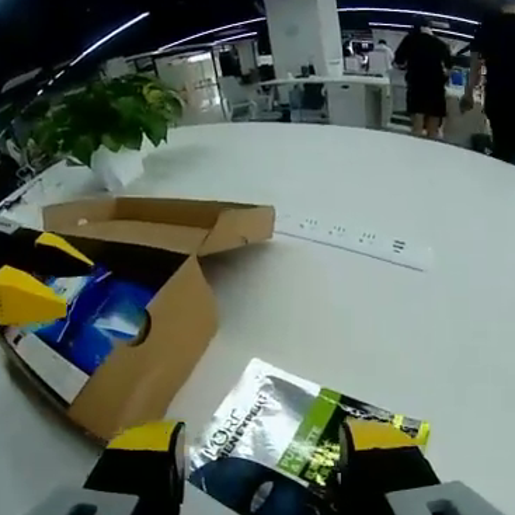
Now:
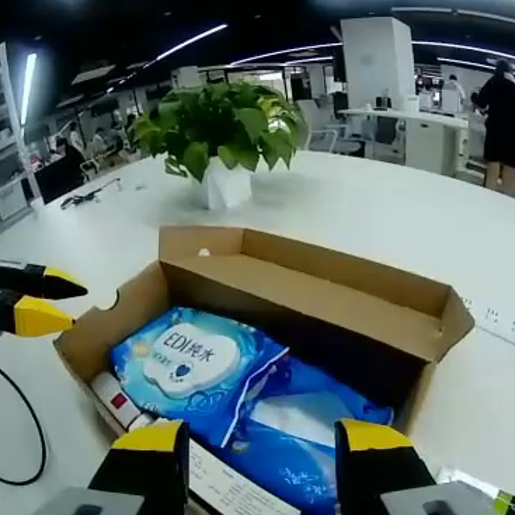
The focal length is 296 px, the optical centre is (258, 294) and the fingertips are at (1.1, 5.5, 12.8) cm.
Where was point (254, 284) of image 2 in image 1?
[103, 233]
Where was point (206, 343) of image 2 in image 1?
[67, 282]
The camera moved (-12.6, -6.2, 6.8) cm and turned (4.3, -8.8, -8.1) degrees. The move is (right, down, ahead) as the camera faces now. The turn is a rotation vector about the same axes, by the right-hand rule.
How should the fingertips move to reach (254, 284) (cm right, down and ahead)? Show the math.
Match in image 1: (103, 233)
Lens distortion: too large to triangulate
Depth ≈ 28.4 cm
Right of the camera = (x − centre x) × depth ÷ focal length = (254 − 258) × 28.4 ÷ 296 = -0.4 cm
Down from the camera = (y − centre y) × depth ÷ focal length = (284 − 294) × 28.4 ÷ 296 = -1.0 cm
From the fingertips = (right, down, depth) − fingertips = (-0.4, -1.0, 28.4) − (1.1, 5.5, 12.8) = (-1.5, -6.5, 15.6) cm
Between the fingers? no
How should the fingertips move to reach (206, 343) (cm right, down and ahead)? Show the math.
Match in image 1: (67, 282)
Lens distortion: too large to triangulate
Depth ≈ 26.2 cm
Right of the camera = (x − centre x) × depth ÷ focal length = (206 − 258) × 26.2 ÷ 296 = -4.6 cm
Down from the camera = (y − centre y) × depth ÷ focal length = (343 − 294) × 26.2 ÷ 296 = 4.3 cm
From the fingertips = (right, down, depth) − fingertips = (-4.6, 4.3, 26.2) − (1.1, 5.5, 12.8) = (-5.7, -1.2, 13.4) cm
Between the fingers? no
